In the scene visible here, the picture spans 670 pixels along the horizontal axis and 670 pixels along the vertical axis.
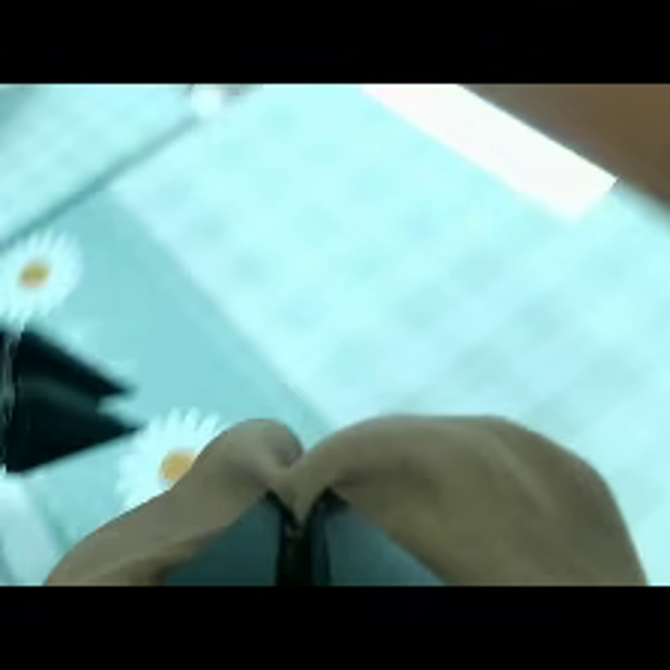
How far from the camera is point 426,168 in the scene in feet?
2.315

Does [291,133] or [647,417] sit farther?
[291,133]

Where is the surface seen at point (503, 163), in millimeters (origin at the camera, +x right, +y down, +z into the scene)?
(212, -208, 683)

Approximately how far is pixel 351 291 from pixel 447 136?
203mm

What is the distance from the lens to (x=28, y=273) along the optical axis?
2.568 ft

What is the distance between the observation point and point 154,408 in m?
0.662

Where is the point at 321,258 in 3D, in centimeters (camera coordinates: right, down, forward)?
(3.1, -11.5, 69.3)

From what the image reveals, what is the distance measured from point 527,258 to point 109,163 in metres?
0.501

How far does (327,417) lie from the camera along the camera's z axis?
61.3 cm

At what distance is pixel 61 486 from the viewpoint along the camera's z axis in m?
0.645

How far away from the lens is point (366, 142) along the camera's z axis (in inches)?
29.15

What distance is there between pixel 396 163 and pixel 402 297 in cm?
16.4

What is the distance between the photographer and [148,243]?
760 millimetres

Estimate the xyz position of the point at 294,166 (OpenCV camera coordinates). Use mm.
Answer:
(4, -227, 752)

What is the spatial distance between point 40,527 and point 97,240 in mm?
328

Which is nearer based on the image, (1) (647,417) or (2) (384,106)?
(1) (647,417)

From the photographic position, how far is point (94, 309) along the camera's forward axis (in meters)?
0.737

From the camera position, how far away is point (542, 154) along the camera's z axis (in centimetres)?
67.6

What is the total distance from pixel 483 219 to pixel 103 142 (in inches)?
18.72

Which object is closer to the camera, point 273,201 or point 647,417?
point 647,417

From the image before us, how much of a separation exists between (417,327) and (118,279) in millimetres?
332
